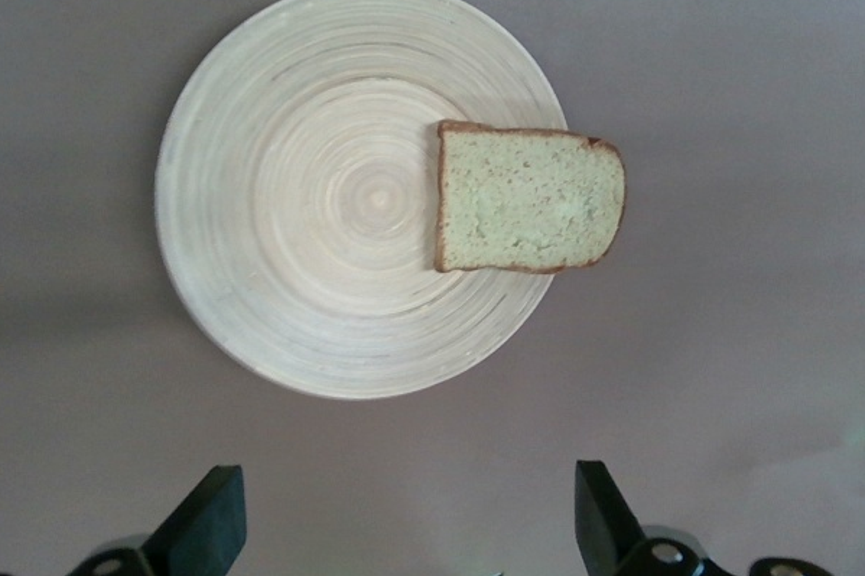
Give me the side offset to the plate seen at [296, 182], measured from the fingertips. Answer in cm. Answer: Left by 9.9 cm.
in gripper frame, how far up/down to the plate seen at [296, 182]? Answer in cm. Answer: Up by 9.8 cm.
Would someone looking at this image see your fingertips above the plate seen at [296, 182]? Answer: No.
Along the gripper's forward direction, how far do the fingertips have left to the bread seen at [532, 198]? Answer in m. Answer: 0.269 m.
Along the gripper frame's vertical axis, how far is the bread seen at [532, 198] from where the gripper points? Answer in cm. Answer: Up by 8.7 cm.
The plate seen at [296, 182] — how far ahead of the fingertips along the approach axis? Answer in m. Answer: 0.249 m.
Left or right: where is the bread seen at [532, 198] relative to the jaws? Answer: Right.
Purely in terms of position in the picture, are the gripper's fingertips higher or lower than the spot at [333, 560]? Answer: Higher.
